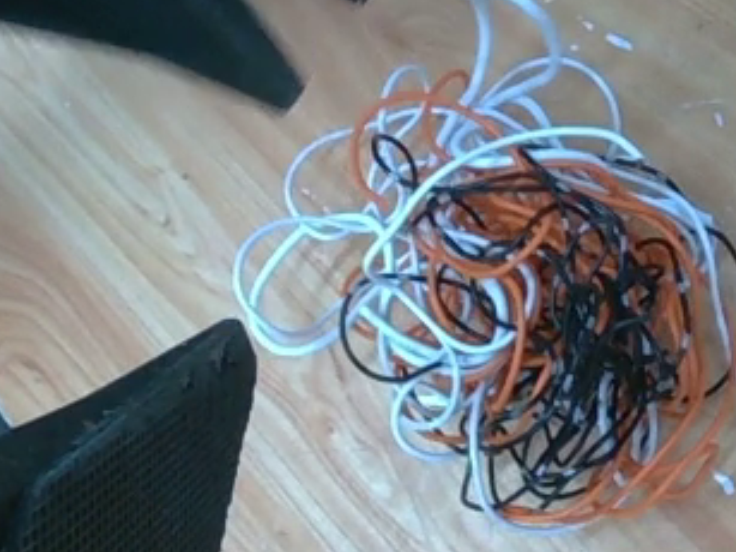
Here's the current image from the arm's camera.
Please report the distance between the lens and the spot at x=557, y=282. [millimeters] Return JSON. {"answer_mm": 227}
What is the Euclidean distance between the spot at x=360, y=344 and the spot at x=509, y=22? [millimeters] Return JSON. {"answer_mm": 105}
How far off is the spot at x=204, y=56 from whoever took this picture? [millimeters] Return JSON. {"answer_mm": 202}
